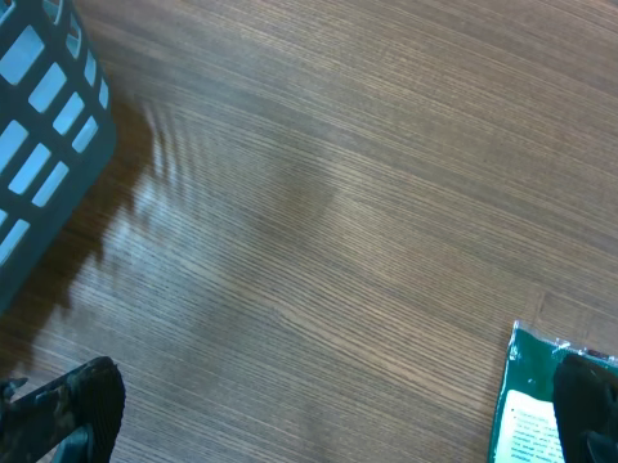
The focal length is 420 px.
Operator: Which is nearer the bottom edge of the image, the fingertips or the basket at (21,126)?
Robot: The fingertips.
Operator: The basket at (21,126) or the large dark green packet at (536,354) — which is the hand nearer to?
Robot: The basket.
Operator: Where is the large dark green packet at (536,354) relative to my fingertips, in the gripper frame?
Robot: Right by 5.1 inches, down by 4.8 inches, forward by 5.5 inches.
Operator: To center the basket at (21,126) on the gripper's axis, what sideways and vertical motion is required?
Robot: Left by 5.7 inches, up by 1.3 inches.
